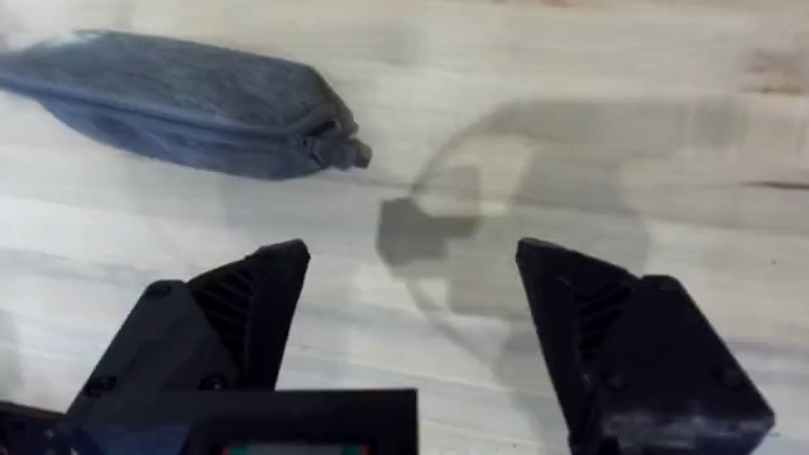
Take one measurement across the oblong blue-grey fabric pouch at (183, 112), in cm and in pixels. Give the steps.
True span ≈ 8.5 cm
Endpoints: (175, 162), (196, 43)
Span in pixels = √((196 - 175)² + (162 - 43)²) = 121 px
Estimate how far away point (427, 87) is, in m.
0.335
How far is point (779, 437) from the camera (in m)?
0.335
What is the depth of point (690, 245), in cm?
32.6
